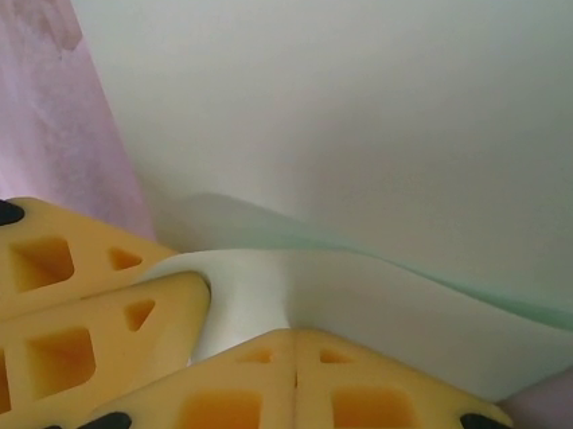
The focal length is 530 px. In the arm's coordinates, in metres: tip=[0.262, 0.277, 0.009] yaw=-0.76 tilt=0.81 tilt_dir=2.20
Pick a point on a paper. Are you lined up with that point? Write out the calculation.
Paper: at (366, 38)
Where the gripper would land if lowered straight down: (299, 357)
Gap right in the image ~ 0.014 m
Gap up in the image ~ 0.056 m
Image right, in the arm's axes = (cos(yaw), sin(yaw)) = (cos(-0.76), sin(-0.76)) = (0.725, -0.689)
Image up, in the arm's axes = (-sin(yaw), cos(yaw)) = (0.689, 0.725)
Move = gap right * image right + gap up * image up = 0.014 * (0.725, -0.689) + 0.056 * (0.689, 0.725) = (0.049, 0.031) m
Goal = tip + move = (0.262, 0.277) + (0.049, 0.031) = (0.311, 0.308) m
Distance to move = sqrt(0.049**2 + 0.031**2) = 0.058 m
Lined up (within 0.02 m)? 0.058 >= 0.02, so no
